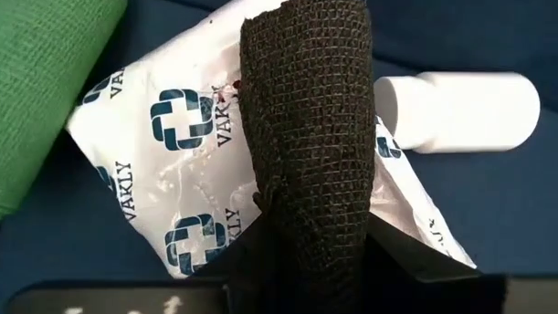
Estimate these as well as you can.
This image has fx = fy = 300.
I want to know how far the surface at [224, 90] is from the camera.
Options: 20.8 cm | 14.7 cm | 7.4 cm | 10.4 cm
10.4 cm
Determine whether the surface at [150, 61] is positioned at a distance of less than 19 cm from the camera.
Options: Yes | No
Yes
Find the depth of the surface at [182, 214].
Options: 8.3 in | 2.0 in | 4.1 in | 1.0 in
4.1 in
